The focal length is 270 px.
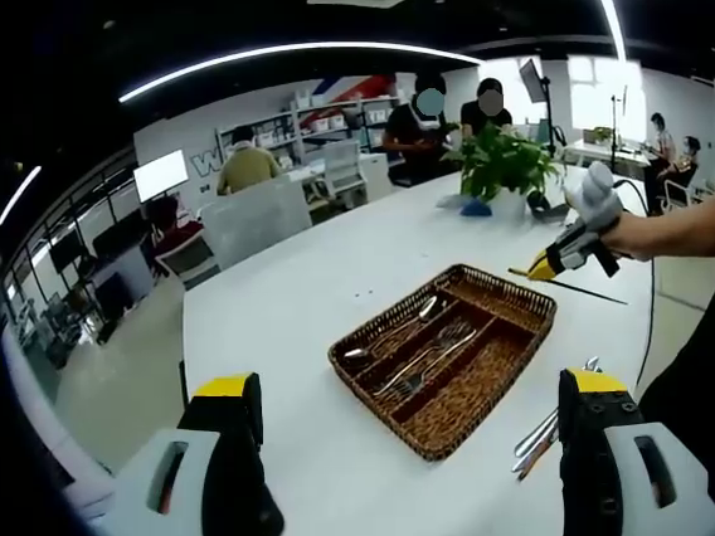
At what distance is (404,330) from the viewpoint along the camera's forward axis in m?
0.490

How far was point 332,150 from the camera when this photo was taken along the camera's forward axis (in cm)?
256.2

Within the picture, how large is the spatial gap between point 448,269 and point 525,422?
14.30 inches

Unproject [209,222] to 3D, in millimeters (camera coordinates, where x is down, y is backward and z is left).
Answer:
(-185, -989, 630)

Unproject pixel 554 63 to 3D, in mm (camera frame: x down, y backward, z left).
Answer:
(-3938, -2841, -3485)

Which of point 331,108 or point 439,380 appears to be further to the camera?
point 331,108

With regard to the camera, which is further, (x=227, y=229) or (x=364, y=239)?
(x=227, y=229)

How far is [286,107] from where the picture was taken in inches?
176.00

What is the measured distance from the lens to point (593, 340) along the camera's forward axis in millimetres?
324

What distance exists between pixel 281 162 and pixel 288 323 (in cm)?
505.0

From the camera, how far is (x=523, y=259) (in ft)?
1.938

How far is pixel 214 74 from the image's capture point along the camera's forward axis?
10.358 ft

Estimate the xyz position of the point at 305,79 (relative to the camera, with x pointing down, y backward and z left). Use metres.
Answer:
(-3.689, -4.293, 1.207)

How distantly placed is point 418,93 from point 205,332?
1.633 m

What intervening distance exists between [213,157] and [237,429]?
542.8 centimetres

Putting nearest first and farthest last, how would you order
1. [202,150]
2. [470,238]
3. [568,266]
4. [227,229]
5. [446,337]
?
[568,266], [446,337], [470,238], [227,229], [202,150]

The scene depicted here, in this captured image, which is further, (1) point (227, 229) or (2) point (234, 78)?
(2) point (234, 78)

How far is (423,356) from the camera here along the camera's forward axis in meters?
0.424

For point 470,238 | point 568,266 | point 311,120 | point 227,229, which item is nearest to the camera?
point 568,266

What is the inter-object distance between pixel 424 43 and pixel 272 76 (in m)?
2.999

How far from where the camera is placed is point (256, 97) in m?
4.134

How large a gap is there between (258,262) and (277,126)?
4673 millimetres

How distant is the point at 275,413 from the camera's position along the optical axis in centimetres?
39.2
